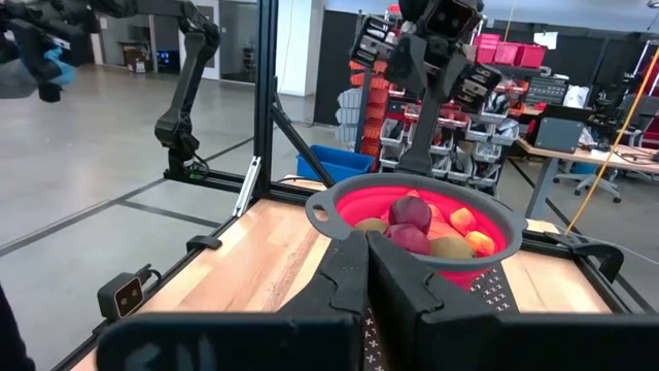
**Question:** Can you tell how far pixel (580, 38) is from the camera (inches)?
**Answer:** 162.0in or so.

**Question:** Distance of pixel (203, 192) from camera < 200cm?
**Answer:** nope

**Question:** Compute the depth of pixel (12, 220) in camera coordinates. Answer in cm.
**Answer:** Pixel (12, 220) sits about 209.0cm away.

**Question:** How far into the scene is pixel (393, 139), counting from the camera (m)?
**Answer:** I'd say 2.270m.

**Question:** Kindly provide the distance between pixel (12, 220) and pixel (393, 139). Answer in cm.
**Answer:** About 251.0cm.

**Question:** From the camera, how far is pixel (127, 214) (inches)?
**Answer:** It's about 89.9in away.

